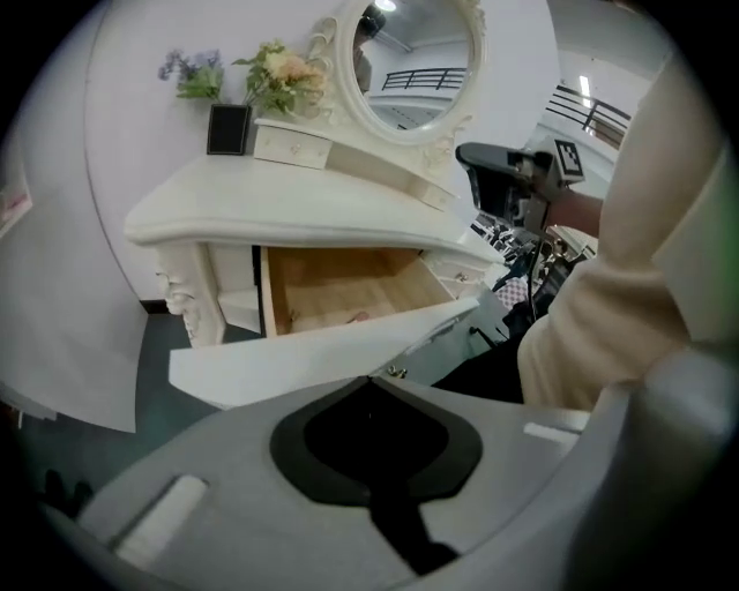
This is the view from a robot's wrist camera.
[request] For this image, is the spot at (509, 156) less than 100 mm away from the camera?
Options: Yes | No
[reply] No
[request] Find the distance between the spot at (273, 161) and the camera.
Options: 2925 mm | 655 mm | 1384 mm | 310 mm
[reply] 310 mm
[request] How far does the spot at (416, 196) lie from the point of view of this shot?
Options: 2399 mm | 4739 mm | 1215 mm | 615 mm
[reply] 615 mm
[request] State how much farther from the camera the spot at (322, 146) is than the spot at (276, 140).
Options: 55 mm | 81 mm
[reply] 55 mm
